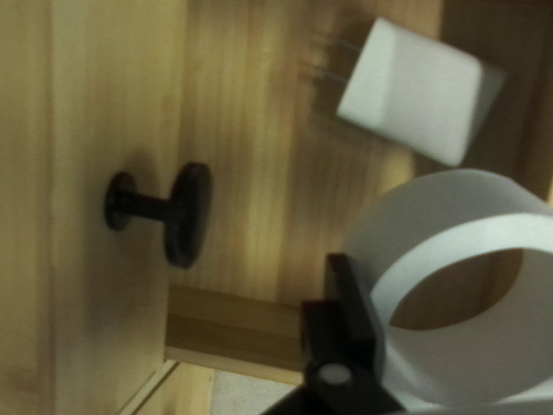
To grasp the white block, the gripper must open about 0.05 metres.
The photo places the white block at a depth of 0.22 metres.
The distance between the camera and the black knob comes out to 0.16 metres.
